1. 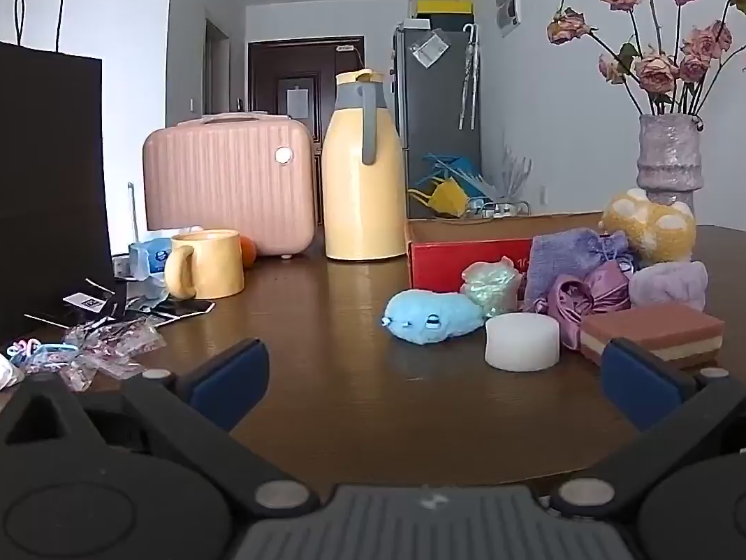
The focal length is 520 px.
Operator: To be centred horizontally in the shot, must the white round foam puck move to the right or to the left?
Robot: left
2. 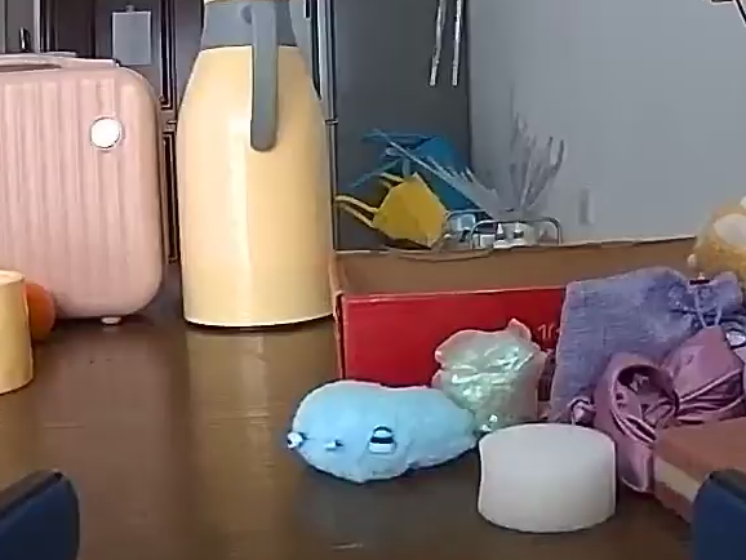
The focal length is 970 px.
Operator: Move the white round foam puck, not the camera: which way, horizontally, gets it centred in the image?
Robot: left
